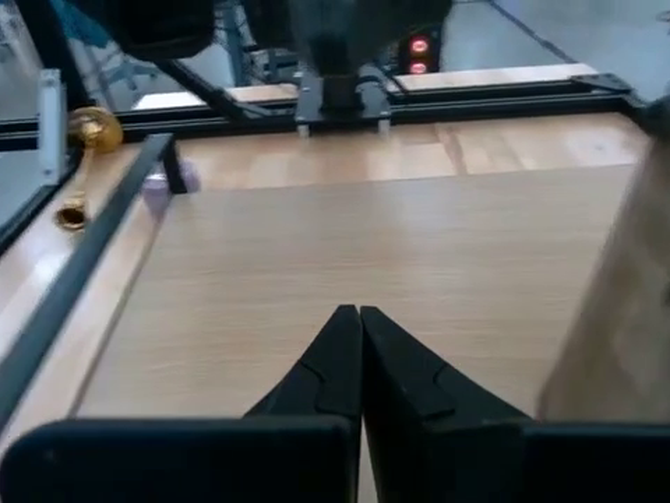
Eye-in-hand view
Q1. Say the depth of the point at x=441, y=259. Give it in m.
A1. Around 0.174 m.

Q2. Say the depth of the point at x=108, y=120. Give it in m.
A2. Around 0.579 m.

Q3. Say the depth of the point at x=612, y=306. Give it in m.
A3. Around 0.088 m.

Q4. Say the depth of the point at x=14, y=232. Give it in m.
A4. Around 0.473 m.

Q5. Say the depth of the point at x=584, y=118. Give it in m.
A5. Around 0.588 m.

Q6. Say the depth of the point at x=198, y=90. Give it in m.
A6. Around 0.582 m.

